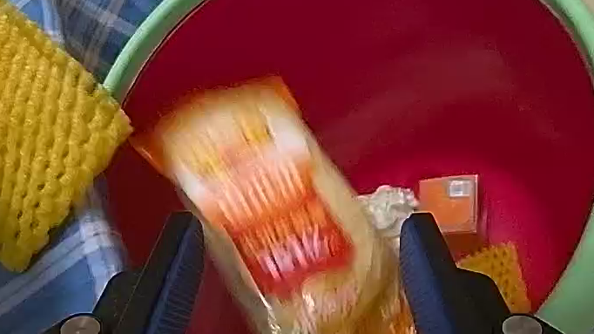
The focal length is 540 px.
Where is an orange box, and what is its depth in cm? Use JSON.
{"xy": [454, 196], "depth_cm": 36.6}
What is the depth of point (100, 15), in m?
0.43
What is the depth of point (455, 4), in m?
0.26
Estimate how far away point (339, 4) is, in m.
0.29
